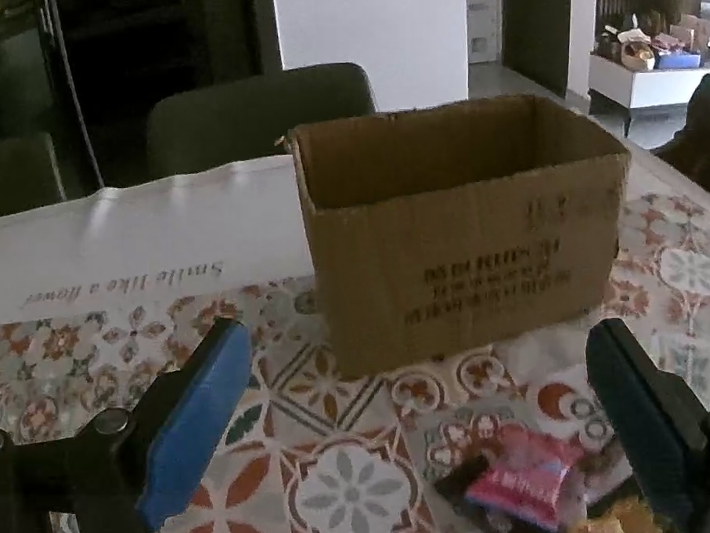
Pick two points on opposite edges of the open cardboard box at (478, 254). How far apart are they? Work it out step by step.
Real size ≈ 20.8 cm
Edges: (449, 103), (496, 341)
Size in pixels = sqrt((496 - 449)^2 + (341 - 103)^2) = 243 px
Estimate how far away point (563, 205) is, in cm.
32.0
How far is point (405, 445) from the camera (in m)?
0.301
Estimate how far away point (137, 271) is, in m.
0.475
